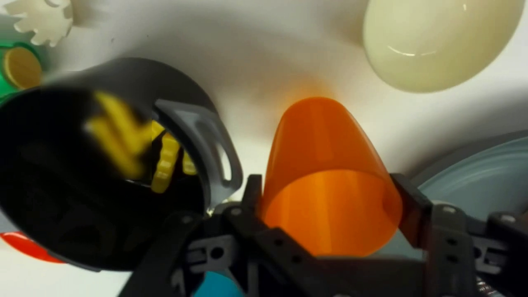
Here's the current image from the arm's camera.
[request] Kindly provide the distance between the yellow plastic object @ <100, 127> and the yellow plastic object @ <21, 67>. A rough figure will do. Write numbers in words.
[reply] five centimetres
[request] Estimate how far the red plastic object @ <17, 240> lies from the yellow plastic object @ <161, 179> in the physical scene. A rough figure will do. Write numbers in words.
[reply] sixteen centimetres
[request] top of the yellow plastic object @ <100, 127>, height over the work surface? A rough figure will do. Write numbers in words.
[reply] two centimetres
